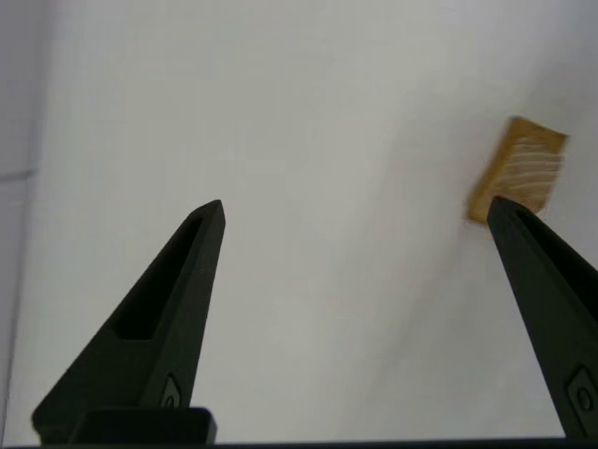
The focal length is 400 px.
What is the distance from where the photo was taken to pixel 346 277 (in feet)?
0.996

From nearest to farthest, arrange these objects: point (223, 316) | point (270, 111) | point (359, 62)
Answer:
1. point (359, 62)
2. point (270, 111)
3. point (223, 316)

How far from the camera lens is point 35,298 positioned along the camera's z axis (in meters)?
0.445

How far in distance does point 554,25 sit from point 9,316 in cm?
55.9

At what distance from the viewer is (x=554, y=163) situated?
19.4 centimetres

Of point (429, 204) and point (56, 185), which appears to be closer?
point (429, 204)

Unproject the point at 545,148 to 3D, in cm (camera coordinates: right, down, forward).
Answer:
(12.5, -3.9, 19.3)

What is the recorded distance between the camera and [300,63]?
27.6 centimetres

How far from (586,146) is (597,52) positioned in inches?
2.04

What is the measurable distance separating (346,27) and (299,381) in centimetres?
27.8

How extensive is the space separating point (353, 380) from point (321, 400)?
3.9 centimetres

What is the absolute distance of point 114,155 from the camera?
356 millimetres

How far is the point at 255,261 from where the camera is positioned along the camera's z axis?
0.330m

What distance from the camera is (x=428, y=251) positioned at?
0.274m

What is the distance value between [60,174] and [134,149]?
91 millimetres

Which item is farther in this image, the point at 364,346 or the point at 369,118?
the point at 364,346

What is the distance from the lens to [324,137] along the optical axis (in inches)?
11.12

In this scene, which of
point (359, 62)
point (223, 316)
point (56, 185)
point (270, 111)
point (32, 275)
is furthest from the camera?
point (32, 275)

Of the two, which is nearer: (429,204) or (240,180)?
(429,204)

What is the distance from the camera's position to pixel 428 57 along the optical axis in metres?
0.245

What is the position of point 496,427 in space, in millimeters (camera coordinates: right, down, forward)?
(149, 153, 288)

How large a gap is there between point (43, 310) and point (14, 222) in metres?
0.101

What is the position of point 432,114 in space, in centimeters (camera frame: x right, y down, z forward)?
(8.6, -7.0, 25.2)
